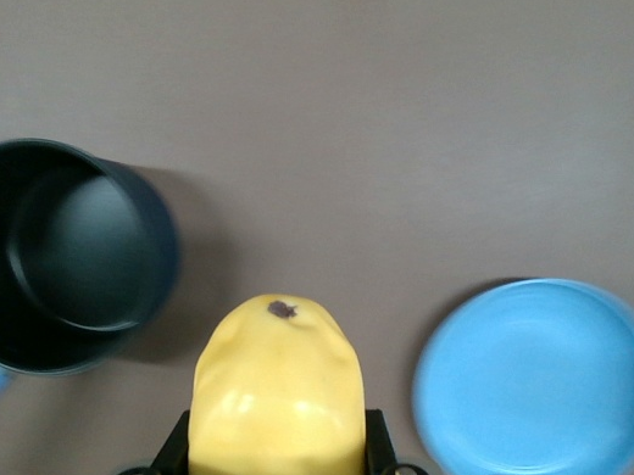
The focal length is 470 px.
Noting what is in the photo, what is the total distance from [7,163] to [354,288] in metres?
0.29

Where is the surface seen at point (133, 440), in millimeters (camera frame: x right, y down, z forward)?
(-168, 186, 419)

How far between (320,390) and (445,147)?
316 millimetres

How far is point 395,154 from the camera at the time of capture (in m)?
0.40

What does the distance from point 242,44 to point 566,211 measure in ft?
1.00

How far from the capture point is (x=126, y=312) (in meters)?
0.40

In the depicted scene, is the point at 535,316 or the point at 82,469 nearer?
the point at 535,316

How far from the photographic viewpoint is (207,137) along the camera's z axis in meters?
0.40

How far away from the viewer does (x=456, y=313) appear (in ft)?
1.27

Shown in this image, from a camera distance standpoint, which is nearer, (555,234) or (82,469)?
(555,234)

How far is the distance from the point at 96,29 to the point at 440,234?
0.34m

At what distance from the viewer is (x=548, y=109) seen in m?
0.39

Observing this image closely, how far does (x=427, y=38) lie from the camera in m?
0.39

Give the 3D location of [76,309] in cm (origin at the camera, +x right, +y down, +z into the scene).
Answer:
(-21.0, 6.3, 40.4)

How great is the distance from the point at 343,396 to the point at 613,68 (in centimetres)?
39.5

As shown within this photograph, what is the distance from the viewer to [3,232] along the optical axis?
39.2 centimetres

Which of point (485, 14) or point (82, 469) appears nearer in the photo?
point (485, 14)

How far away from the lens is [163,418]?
41.6 centimetres

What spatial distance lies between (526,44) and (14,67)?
1.407 feet

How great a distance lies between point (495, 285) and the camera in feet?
1.31

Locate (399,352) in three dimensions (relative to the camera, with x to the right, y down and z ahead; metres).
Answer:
(0.071, 0.100, 0.406)
